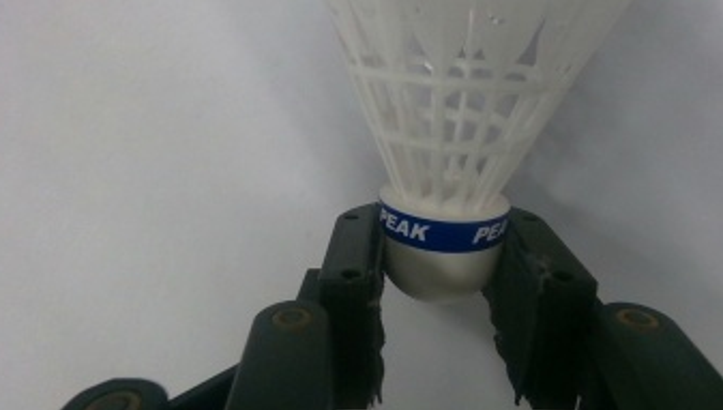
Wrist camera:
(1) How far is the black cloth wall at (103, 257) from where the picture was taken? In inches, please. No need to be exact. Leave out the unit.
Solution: Not in this picture.
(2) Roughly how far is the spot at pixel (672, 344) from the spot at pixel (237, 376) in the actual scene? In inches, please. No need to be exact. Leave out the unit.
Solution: 2
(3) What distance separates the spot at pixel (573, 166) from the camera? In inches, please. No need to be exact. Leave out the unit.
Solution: 4
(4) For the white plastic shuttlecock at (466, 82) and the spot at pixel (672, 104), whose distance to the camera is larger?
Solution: spot at pixel (672, 104)
